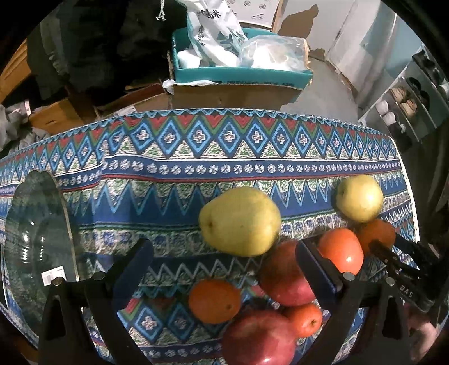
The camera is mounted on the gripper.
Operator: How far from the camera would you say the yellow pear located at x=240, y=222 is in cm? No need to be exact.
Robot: Around 13 cm.
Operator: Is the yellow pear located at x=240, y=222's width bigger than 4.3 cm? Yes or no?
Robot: Yes.
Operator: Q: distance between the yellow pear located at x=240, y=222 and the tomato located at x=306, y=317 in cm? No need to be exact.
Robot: Around 13 cm.
